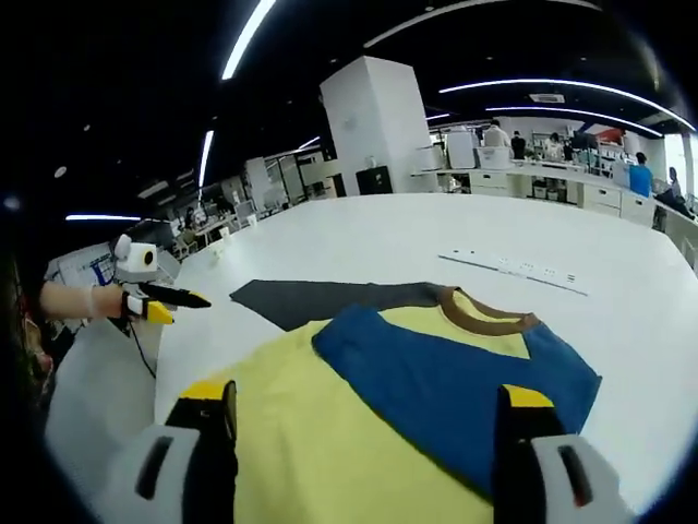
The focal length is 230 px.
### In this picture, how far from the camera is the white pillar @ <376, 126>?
232.6 cm

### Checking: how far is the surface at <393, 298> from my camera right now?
32.9 cm

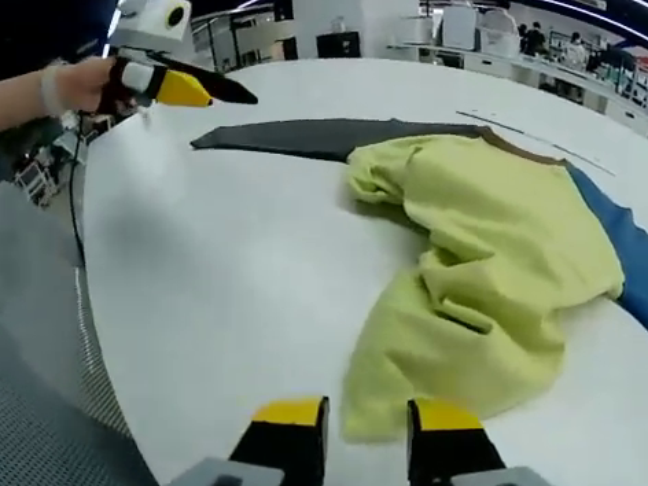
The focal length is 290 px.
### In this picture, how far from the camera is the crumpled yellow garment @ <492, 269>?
11.6 cm

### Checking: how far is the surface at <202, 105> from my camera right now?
18.9 cm

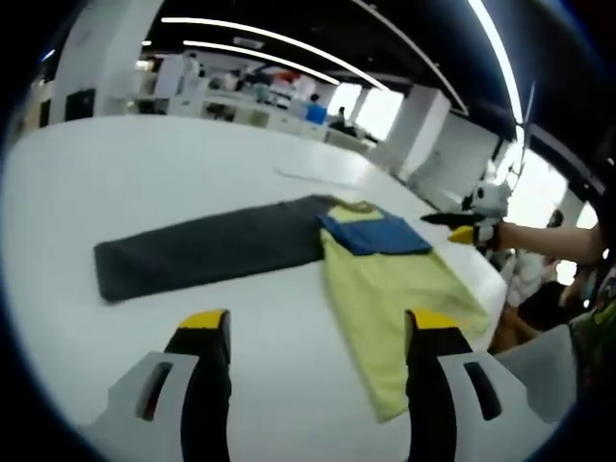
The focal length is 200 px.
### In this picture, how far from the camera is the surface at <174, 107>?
144.0 cm

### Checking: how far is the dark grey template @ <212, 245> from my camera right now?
22.7 cm

